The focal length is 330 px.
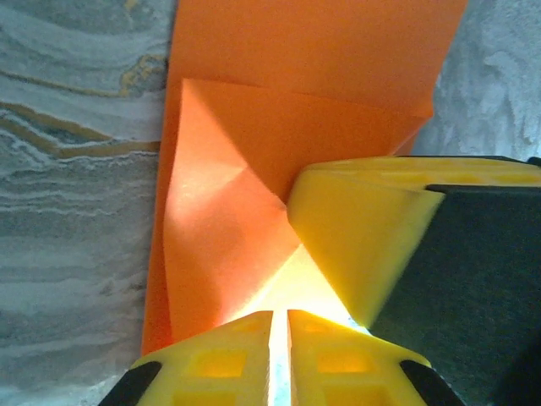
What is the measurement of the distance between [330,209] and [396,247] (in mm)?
19

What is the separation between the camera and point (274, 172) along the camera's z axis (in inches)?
3.53

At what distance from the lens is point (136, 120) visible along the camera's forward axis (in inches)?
2.50

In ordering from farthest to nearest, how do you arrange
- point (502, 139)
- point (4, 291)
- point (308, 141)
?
point (502, 139) > point (308, 141) > point (4, 291)

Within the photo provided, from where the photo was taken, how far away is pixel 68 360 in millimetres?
75

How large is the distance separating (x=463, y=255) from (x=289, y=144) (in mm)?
49

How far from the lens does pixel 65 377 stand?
7.7cm

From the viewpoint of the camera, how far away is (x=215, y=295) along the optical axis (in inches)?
3.75

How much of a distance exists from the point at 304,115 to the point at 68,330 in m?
0.076

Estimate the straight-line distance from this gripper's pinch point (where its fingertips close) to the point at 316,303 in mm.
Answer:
43

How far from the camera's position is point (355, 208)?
0.077m

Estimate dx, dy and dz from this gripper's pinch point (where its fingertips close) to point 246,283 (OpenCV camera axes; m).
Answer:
(-0.010, -0.011, 0.009)

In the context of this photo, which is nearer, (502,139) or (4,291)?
(4,291)

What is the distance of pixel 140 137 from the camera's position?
0.065m

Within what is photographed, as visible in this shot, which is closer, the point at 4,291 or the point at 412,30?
the point at 4,291

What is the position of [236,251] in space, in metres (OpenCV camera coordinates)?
(-0.011, 0.014, 0.093)

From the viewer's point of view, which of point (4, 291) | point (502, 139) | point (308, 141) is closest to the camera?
point (4, 291)

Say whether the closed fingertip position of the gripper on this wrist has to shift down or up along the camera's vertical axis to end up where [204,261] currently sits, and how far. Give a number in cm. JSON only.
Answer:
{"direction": "up", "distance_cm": 2.0}

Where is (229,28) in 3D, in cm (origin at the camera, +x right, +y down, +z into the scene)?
(-0.9, -3.6, 6.7)

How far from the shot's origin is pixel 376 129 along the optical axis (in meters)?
0.108

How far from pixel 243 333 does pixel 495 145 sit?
0.590 feet

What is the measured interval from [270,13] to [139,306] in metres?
0.075

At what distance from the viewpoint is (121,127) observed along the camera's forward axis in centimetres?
6.2

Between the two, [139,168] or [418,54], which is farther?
[418,54]

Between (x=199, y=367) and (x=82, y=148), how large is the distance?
1.90 inches

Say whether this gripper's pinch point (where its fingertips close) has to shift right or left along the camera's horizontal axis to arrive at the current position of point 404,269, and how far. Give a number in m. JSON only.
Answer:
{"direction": "right", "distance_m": 0.026}

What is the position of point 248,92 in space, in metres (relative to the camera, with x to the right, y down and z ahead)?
(-0.006, -0.025, 0.076)
